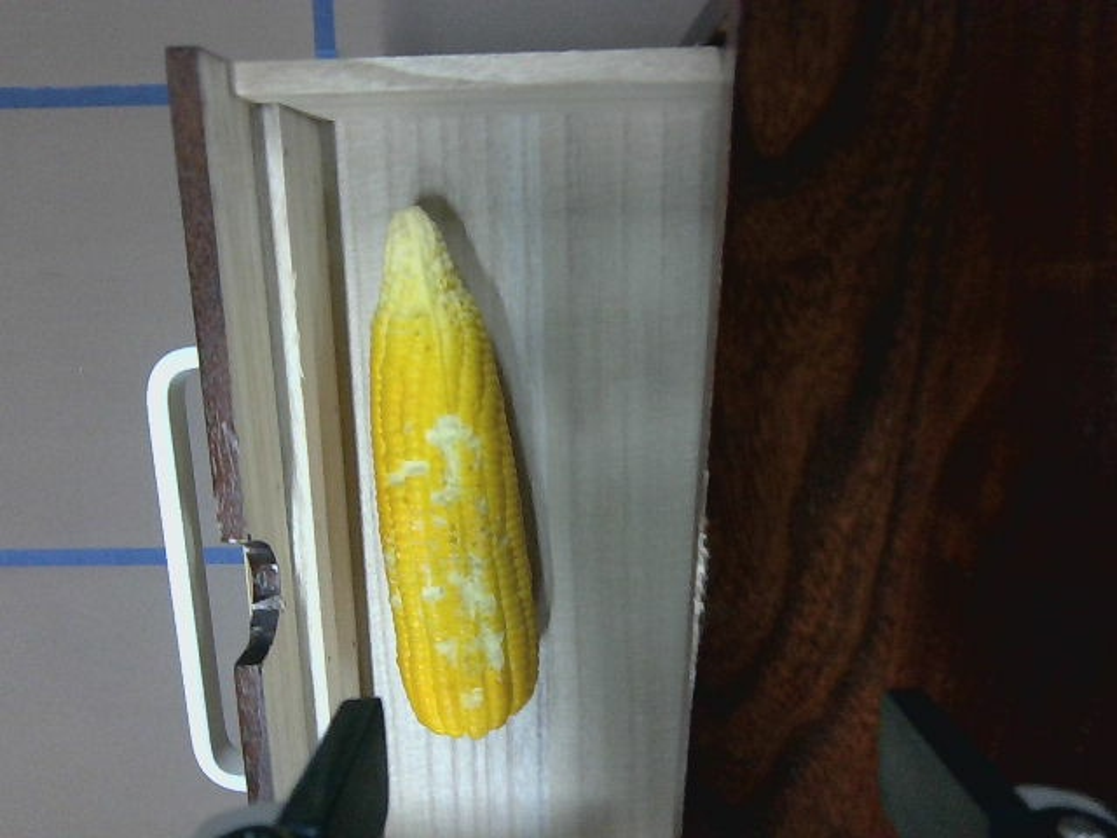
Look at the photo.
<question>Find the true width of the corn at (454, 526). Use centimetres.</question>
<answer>4.8 cm</answer>
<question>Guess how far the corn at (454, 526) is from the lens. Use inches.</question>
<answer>9.9 in</answer>
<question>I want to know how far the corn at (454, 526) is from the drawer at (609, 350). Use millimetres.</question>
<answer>86 mm</answer>
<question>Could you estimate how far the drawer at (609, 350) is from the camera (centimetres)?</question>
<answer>28.8 cm</answer>
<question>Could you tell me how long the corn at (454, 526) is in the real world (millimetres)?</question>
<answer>171 mm</answer>
